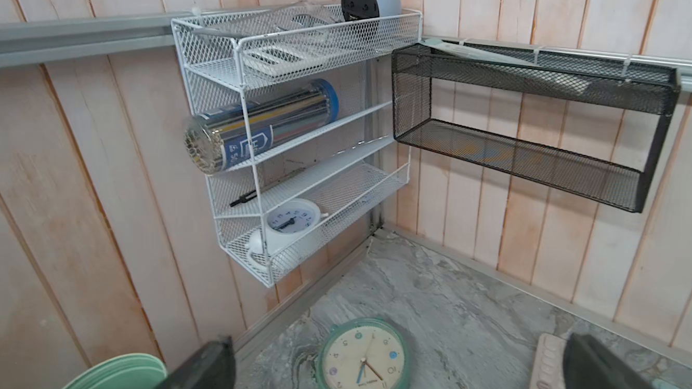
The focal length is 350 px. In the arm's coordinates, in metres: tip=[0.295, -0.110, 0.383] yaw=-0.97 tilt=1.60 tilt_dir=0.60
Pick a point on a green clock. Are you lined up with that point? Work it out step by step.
Green clock: at (364, 373)
Spot straight below the gripper: below the picture
Error right in the picture: about -0.041 m
Error up in the picture: about 0.222 m
Picture right, in the arm's axes = (cos(yaw), sin(yaw)) = (cos(-0.97), sin(-0.97)) = (0.565, -0.825)
Picture up, in the arm's axes = (-sin(yaw), cos(yaw)) = (0.825, 0.565)
Move = error right * picture right + error up * picture up = -0.041 * (0.565, -0.825) + 0.222 * (0.825, 0.565) = (0.160, 0.159) m
Target = tip + move = (0.295, -0.110) + (0.160, 0.159) = (0.455, 0.049) m
Length of the move = sqrt(0.160^2 + 0.159^2) = 0.226 m
Lined up (within 0.02 m)? 0.226 >= 0.02, so no
